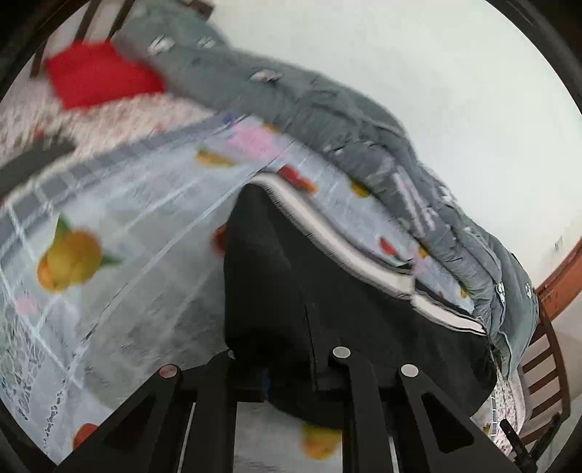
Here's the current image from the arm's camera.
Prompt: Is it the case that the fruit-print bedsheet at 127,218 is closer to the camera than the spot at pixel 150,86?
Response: yes

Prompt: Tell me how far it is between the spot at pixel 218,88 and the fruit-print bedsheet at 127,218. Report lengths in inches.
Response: 16

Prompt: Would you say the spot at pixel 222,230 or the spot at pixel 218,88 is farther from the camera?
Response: spot at pixel 218,88

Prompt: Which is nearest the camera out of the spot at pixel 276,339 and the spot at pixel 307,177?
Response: spot at pixel 276,339

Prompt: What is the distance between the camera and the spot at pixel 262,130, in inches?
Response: 16

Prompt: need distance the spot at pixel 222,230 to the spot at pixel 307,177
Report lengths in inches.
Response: 10

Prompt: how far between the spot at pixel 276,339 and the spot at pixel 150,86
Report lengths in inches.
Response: 22

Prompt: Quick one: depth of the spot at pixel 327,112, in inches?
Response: 18

